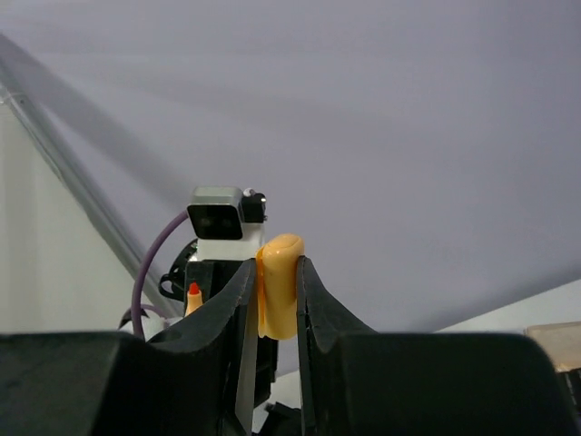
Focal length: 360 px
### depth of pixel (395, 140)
around 60.2 centimetres

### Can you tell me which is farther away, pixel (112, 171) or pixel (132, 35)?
pixel (112, 171)

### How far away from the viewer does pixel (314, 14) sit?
around 56.8 centimetres

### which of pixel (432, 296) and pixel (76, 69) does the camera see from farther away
pixel (76, 69)

